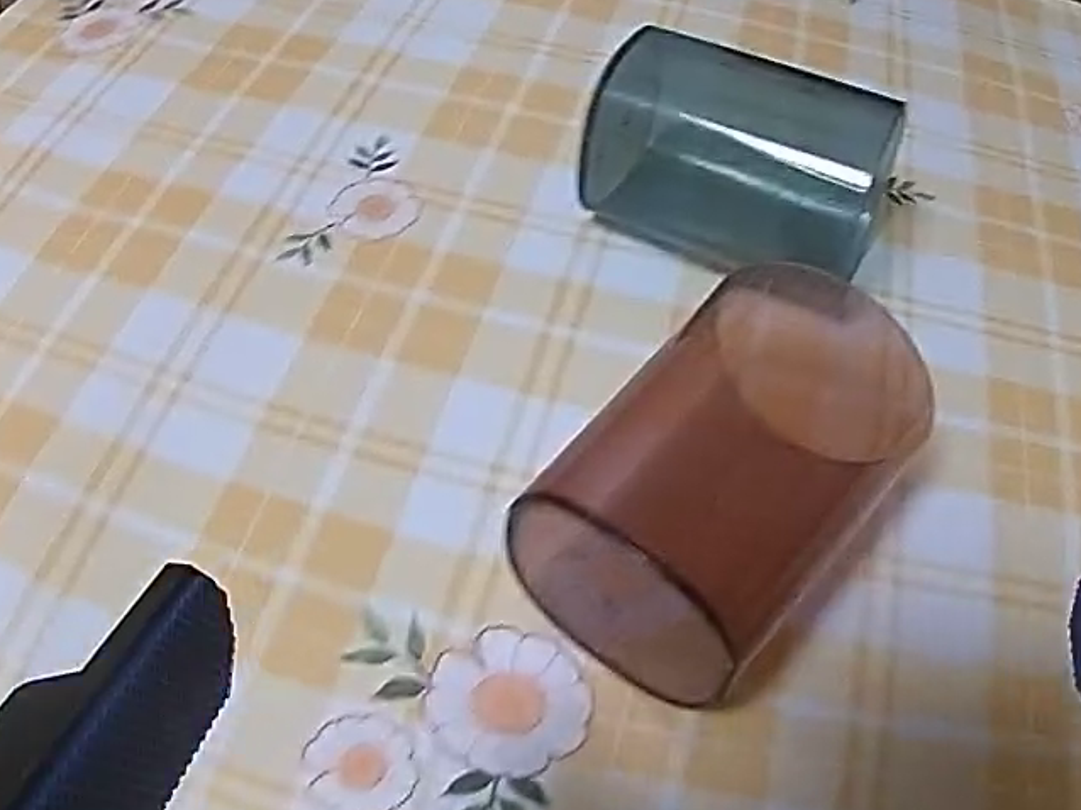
**Question:** Is the teal translucent cup at (714, 155) too wide for gripper fingers that max out at 10 centimetres? Answer yes or no.
**Answer:** No.

**Question:** Ignoring horizontal offset, is the teal translucent cup at (714, 155) down or up from the brown translucent cup at (722, 490) in the frame?
**Answer:** Up.

**Question:** Would the teal translucent cup at (714, 155) have to shift to the right or to the left to be centred horizontally in the shot?
**Answer:** Left.

